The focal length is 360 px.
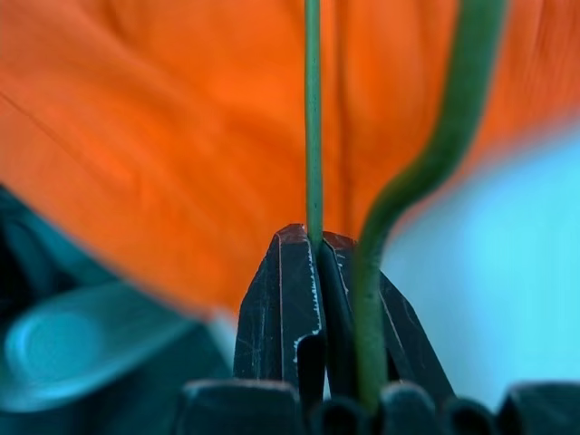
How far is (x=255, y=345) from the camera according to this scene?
0.060 metres

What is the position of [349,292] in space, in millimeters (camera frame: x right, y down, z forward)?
(12, 14, 67)

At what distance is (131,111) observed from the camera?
0.159 m

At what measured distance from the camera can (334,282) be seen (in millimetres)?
70

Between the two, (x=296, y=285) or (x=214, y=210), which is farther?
(x=214, y=210)

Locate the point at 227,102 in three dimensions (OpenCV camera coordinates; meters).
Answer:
(-0.026, -0.051, 0.159)

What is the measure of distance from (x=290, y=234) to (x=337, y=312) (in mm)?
23

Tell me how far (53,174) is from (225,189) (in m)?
0.076

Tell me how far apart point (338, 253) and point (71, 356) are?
0.988 feet

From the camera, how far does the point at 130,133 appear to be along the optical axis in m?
0.160

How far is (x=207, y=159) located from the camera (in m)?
0.163

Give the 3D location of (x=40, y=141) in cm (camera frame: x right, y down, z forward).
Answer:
(-10.8, -3.3, 15.6)

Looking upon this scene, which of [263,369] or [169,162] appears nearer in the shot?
[263,369]

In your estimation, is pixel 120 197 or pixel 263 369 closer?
pixel 263 369

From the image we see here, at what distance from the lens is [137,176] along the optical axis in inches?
6.37

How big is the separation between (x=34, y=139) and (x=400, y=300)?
167 mm

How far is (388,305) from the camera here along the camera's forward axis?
0.214 ft

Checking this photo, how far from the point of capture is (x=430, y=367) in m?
0.059

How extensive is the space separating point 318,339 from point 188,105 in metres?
0.132

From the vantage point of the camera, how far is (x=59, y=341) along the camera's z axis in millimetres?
287
